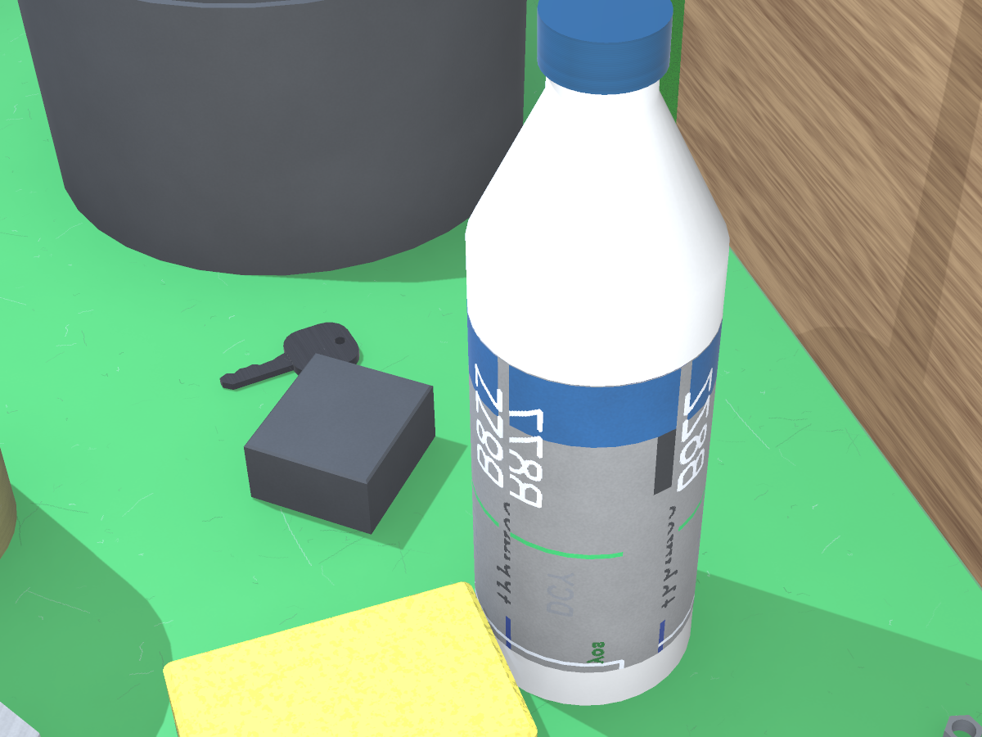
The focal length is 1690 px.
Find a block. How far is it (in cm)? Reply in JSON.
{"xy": [341, 442], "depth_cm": 53.3}
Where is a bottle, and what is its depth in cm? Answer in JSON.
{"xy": [593, 364], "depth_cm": 39.9}
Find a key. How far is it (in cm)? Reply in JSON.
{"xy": [299, 354], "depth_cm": 59.7}
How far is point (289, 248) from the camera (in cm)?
62.9
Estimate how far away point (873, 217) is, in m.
0.99
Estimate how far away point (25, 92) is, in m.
0.74
